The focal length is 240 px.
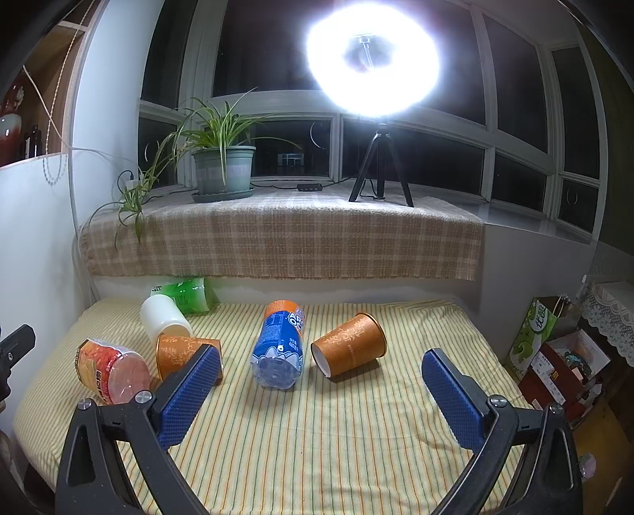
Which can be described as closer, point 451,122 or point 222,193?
point 222,193

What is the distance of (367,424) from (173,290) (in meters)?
0.398

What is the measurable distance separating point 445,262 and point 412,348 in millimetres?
200

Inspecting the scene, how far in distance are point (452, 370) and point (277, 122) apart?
4.018 ft

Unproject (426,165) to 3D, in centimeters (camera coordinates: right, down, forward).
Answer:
(56.8, -57.0, 110.3)

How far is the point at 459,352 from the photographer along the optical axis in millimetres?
346

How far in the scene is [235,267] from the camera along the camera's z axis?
0.446 metres

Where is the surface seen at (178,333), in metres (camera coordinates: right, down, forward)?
(-0.207, 0.088, 0.311)

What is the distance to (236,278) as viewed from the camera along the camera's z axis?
0.458 m

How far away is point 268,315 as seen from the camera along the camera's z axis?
35.5cm

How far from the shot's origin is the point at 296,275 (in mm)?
456

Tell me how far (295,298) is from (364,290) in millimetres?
137

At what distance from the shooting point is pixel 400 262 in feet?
1.485

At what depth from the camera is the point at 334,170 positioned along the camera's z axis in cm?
109.5

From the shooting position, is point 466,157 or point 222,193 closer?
point 222,193

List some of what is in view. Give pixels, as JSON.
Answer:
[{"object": "green bag", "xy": [532, 330]}]

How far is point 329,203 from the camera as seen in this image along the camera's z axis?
1.451 feet

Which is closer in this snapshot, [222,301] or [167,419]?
[167,419]
